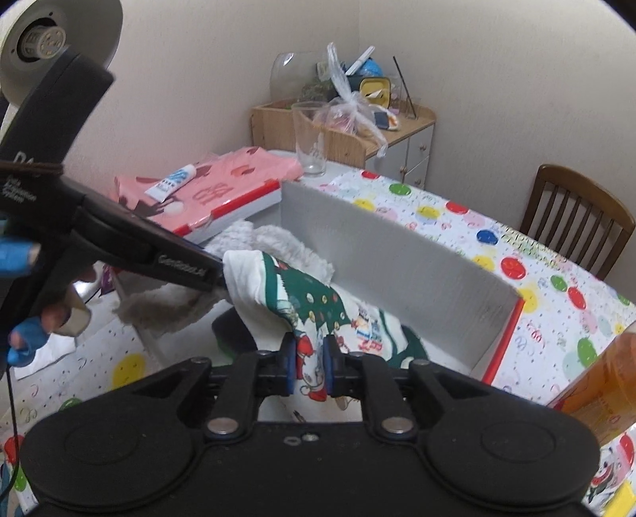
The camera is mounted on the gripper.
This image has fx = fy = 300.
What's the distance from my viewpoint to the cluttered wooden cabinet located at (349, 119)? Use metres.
Approximately 0.633 m.
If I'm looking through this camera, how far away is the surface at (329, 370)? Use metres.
I'd estimate 0.110 m.
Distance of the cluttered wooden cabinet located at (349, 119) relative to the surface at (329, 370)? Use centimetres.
Straight line: 66.1 cm.
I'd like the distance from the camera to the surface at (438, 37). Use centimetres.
The camera is 73.0 cm from the surface at (438, 37).
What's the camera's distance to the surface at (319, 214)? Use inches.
I'd estimate 12.0 in.
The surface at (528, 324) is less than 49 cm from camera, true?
yep
